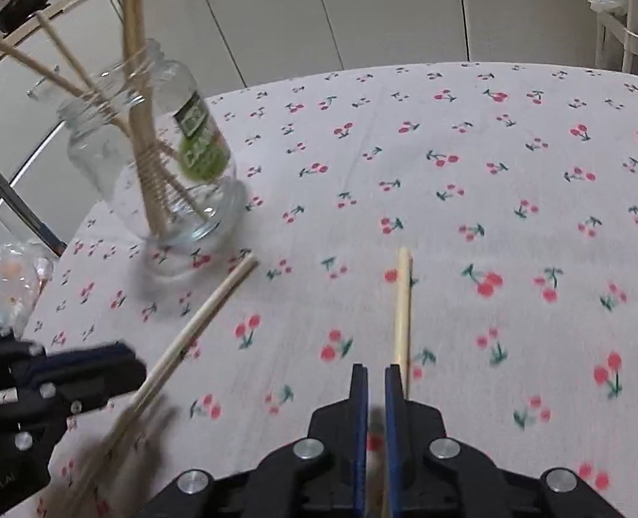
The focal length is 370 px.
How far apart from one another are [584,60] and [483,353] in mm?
985

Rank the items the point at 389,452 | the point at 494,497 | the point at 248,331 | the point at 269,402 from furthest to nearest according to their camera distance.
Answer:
the point at 248,331, the point at 269,402, the point at 389,452, the point at 494,497

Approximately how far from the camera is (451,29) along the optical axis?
0.797m

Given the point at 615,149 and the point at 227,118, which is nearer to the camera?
the point at 615,149

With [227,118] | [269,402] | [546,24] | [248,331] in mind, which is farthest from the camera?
[546,24]

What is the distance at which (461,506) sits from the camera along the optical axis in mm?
56

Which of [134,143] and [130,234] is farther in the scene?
[130,234]

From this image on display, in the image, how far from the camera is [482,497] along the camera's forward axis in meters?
0.056

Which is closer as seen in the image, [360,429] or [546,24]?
[360,429]

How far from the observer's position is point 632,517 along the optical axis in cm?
6.7

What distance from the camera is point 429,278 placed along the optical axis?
15.7 centimetres

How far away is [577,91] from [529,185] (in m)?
0.115

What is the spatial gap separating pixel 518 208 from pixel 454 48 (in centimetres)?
91.4

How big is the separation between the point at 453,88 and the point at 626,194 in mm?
147

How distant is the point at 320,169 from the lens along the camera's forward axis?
22.9 cm

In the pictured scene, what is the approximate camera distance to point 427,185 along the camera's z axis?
0.191 metres

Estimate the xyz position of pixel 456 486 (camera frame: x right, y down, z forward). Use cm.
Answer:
(2.7, 4.8, 6.3)

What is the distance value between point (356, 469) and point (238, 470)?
3.31 inches

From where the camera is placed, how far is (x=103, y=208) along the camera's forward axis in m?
0.308

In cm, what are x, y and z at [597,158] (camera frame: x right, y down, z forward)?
(15.4, -6.2, 16.2)

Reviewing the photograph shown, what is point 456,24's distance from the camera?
78.0 centimetres

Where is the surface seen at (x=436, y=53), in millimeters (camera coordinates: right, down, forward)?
(301, -579, 882)

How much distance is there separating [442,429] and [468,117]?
0.656ft
